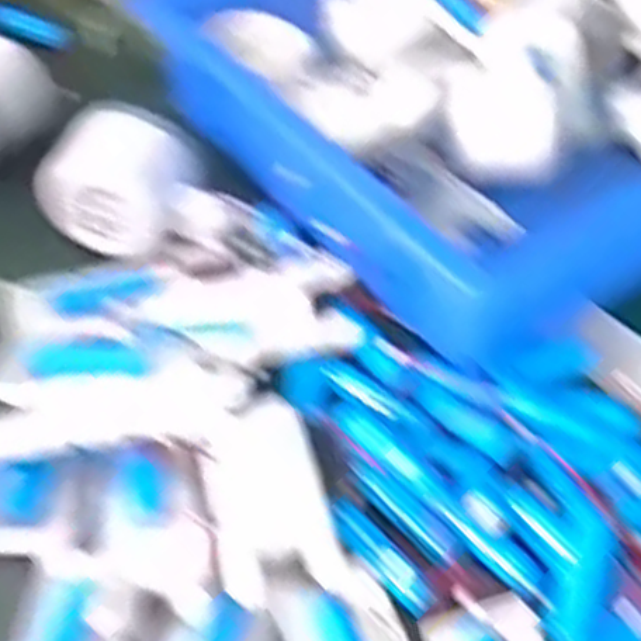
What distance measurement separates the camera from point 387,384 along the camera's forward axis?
0.461 meters

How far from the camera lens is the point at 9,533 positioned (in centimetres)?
41.5

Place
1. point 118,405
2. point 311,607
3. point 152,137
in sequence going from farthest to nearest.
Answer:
point 152,137
point 118,405
point 311,607

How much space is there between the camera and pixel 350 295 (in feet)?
1.673

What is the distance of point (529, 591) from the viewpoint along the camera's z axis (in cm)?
39.4

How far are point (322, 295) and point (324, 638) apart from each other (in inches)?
6.15

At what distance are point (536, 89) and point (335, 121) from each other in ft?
0.352

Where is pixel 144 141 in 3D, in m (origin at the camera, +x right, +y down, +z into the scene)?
(-0.086, -0.088, 0.520)

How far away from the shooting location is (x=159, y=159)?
52.3cm

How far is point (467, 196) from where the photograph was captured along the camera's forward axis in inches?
20.91

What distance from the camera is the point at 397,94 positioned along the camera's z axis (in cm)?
52.5

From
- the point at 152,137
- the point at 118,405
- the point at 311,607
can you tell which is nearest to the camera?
the point at 311,607

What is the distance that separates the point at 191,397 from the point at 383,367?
0.277 ft

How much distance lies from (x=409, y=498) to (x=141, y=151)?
0.221 m

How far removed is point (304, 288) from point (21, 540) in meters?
0.159

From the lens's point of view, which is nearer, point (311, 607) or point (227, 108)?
point (311, 607)

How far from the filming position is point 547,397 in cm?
46.4

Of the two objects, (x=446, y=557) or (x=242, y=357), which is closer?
(x=446, y=557)

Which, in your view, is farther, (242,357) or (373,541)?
(242,357)

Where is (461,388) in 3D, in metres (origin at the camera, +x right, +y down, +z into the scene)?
(0.062, 0.030, 0.457)

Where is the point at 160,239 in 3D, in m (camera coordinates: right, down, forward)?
(-0.079, -0.040, 0.529)

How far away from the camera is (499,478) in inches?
16.98

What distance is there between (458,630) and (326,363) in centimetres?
13.5
